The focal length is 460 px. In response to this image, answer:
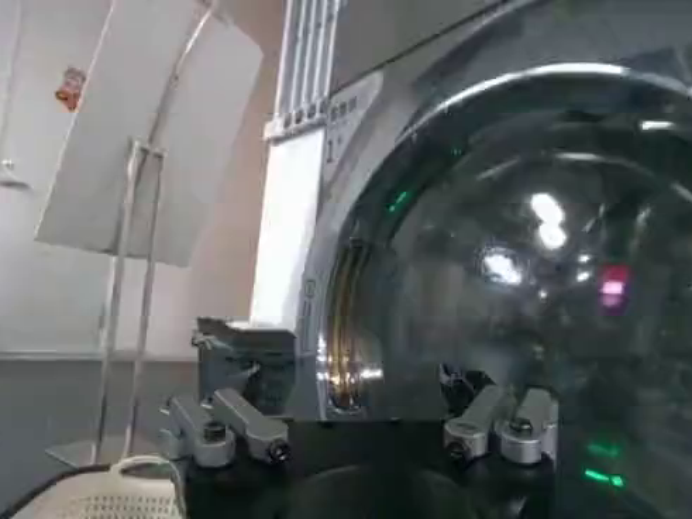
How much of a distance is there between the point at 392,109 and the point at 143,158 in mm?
1232

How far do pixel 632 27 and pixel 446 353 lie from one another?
0.328 metres

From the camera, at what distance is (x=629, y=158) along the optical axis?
35.6 centimetres

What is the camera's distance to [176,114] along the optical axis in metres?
1.533

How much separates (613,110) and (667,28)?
56 mm

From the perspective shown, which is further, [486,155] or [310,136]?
[310,136]

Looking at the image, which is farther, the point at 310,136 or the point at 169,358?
the point at 169,358

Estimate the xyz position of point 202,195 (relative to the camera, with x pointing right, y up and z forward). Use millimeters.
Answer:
(-542, 240, 1710)

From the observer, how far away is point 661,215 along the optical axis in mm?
350

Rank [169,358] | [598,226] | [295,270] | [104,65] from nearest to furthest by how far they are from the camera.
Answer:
[598,226] → [104,65] → [295,270] → [169,358]

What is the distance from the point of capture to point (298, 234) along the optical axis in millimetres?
2042

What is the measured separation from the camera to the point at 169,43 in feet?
4.677

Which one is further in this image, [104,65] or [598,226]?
[104,65]

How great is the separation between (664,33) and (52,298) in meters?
3.183

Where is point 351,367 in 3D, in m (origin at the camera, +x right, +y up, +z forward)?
(0.006, -0.123, 0.522)

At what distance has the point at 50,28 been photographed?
8.715 ft

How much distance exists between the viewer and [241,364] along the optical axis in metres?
1.768

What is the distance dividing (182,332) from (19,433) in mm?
1593

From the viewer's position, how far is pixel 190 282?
309.9 centimetres

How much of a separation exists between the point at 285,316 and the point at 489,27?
174.2 cm

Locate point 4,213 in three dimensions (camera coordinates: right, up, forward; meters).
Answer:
(-1.995, 0.267, 2.589)

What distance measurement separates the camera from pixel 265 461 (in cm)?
13.2

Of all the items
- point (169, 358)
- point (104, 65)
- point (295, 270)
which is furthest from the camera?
point (169, 358)
